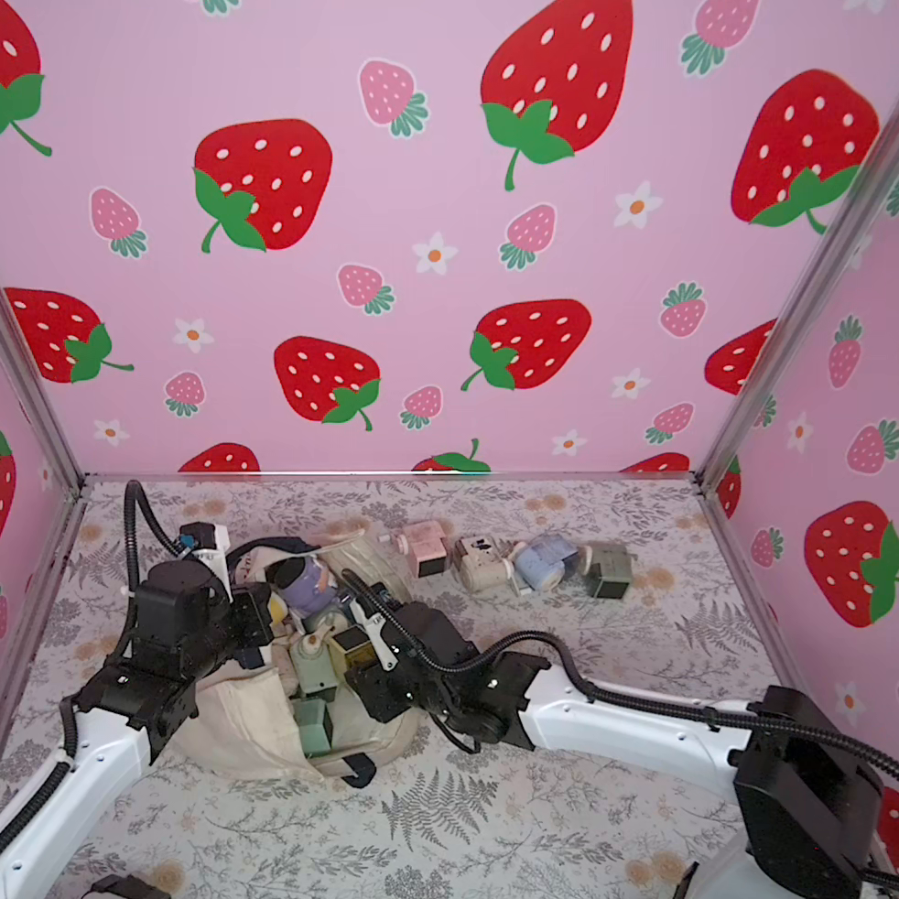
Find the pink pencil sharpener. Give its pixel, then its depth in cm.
(426, 538), 107.6 cm
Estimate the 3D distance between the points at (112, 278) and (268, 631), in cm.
59.1
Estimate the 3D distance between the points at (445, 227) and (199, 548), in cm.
57.7
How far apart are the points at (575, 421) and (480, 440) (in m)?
0.171
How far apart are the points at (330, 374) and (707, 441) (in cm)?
70.3
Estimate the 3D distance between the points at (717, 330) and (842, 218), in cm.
20.6
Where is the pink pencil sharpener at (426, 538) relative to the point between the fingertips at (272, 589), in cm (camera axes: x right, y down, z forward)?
21.5, -6.3, 26.0
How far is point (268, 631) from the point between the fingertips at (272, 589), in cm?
10.8
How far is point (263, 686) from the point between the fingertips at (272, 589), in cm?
12.4
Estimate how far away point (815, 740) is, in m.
0.467
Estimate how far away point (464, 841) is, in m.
0.835
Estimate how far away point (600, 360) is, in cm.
109.3
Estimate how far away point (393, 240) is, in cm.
94.2
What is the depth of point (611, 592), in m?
1.046
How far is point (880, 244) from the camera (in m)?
0.891
